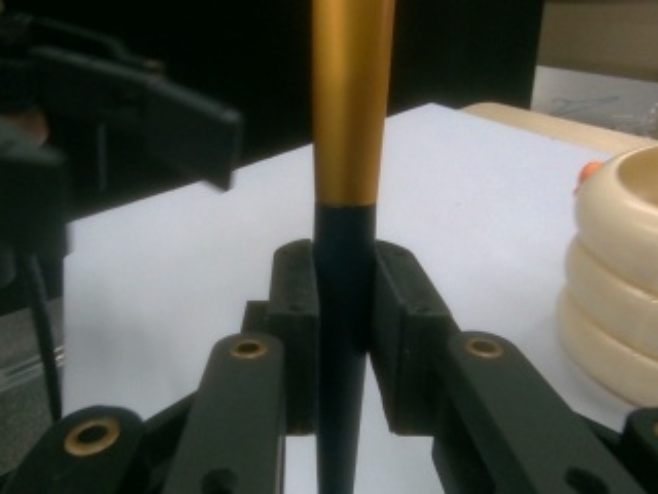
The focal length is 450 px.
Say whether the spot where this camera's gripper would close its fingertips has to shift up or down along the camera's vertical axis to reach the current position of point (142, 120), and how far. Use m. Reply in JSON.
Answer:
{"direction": "up", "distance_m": 0.053}

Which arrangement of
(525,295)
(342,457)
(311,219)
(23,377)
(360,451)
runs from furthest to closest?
(23,377) > (311,219) > (525,295) > (360,451) > (342,457)

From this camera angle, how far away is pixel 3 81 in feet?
0.48

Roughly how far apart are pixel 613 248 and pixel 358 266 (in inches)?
6.15

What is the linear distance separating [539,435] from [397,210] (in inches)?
13.95

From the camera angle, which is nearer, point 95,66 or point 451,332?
point 451,332

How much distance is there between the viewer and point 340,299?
0.09 m

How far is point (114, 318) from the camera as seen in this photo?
1.058ft

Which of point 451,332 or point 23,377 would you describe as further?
point 23,377

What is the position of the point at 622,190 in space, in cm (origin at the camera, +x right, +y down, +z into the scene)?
(12.3, -2.4, 19.6)

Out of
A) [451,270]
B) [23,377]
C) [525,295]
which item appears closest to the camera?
[525,295]

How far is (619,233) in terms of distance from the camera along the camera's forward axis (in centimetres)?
19.0

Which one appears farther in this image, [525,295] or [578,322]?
[525,295]

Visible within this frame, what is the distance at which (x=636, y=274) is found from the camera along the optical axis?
188 mm

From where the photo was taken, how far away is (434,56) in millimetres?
1044

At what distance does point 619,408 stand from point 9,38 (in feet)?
0.99

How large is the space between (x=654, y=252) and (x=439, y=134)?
37.4 centimetres

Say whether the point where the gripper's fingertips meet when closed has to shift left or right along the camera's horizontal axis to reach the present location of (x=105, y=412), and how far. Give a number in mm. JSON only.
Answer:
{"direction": "left", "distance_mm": 31}

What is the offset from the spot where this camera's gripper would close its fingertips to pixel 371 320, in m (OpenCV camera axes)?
(0.008, 0.006, -0.019)

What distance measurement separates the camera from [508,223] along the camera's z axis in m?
0.36

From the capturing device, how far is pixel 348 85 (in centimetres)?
6.9

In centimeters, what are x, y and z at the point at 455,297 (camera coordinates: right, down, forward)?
(8.2, 3.3, 30.0)

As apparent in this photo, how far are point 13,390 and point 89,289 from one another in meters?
1.23

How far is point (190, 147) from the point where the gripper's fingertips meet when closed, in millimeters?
70

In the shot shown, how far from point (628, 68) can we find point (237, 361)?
1.92 m

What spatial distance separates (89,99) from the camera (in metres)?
0.15

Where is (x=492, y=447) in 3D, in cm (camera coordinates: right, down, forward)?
(1.9, 2.4, 5.4)
